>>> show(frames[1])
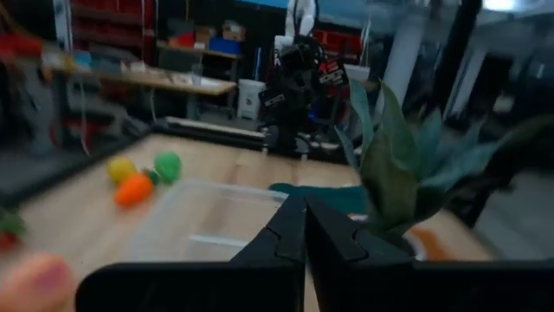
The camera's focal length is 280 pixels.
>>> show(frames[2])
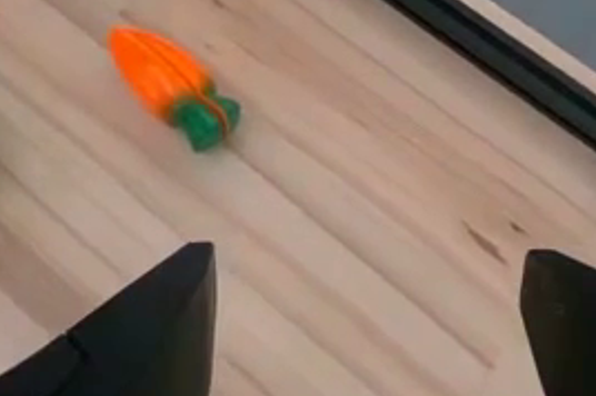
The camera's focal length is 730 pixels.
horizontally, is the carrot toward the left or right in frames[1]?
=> left
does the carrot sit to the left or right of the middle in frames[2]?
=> left
